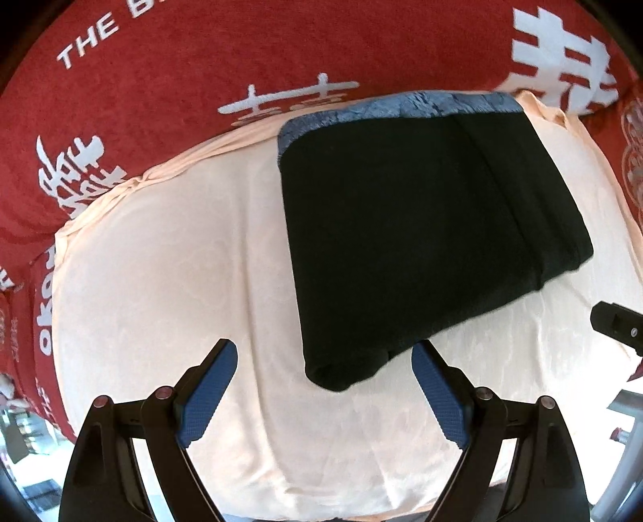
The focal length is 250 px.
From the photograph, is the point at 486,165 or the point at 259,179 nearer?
the point at 486,165

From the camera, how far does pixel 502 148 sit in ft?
0.47

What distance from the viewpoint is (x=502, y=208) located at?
0.14 meters

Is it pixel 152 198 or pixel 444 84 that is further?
pixel 152 198

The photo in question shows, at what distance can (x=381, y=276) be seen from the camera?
144 mm

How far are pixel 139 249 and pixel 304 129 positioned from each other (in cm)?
27.0

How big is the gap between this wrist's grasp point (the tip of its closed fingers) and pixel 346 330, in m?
0.02

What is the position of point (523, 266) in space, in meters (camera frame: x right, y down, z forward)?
(0.134, -0.005, 0.125)

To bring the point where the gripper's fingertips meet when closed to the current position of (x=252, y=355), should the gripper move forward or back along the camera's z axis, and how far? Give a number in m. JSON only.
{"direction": "forward", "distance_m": 0.100}

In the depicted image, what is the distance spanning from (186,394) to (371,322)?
0.10 m

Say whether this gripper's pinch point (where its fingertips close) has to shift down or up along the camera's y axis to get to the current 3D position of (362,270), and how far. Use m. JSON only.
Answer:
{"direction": "up", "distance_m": 0.037}

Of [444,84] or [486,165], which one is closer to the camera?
[486,165]

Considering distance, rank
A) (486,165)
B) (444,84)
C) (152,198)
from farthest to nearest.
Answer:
(152,198), (444,84), (486,165)

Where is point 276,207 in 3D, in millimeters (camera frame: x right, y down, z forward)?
(-50, -73, 256)

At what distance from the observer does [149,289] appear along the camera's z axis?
255 millimetres

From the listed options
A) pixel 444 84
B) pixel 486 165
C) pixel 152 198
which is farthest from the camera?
pixel 152 198

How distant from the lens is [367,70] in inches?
7.38

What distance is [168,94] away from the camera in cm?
16.6

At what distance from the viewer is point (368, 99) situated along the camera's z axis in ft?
0.78

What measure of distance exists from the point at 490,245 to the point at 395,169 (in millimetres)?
84

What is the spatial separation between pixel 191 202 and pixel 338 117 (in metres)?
0.21

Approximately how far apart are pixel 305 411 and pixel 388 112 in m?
0.28

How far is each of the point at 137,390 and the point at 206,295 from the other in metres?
0.18

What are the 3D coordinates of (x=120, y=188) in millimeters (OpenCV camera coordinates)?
(-330, -141, 282)

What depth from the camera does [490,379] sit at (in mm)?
194

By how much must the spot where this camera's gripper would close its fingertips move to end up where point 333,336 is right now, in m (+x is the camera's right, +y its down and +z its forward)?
(0.006, 0.002, 0.012)

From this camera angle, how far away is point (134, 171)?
0.26 metres
